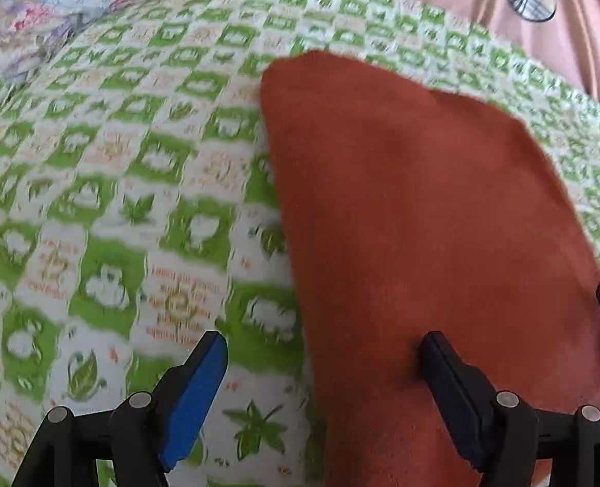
the green-and-white checked blanket seen at (87,226) depth (centimetres): 15
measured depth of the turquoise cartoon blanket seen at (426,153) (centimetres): can't see any turquoise cartoon blanket
estimated depth of the folded rust-orange knit garment seen at (412,236) (centimetres): 14
